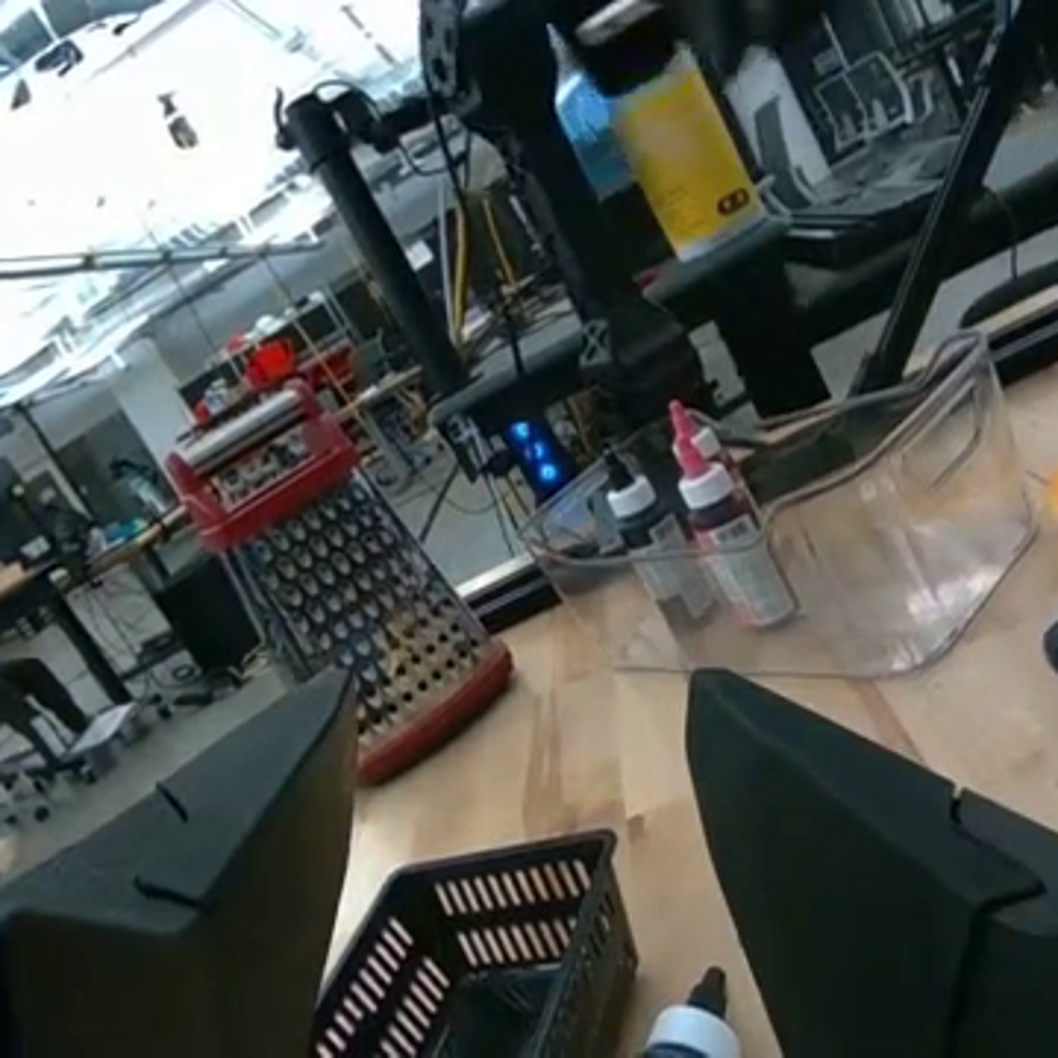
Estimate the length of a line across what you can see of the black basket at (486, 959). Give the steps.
Physical size ≈ 11.3 cm
Edge pixels: (351, 944), (633, 944)
Size in the image = 633 - 351 = 282 px
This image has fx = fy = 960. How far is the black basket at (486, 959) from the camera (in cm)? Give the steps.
Depth = focal length × physical size / size in the image = 960 × 11.3 / 282 = 38.5 cm
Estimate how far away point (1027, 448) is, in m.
0.58
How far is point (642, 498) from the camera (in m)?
0.58
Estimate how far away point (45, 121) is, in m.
4.61
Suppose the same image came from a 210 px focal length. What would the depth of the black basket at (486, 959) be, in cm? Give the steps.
Depth = focal length × physical size / size in the image = 210 × 11.3 / 282 = 8.4 cm
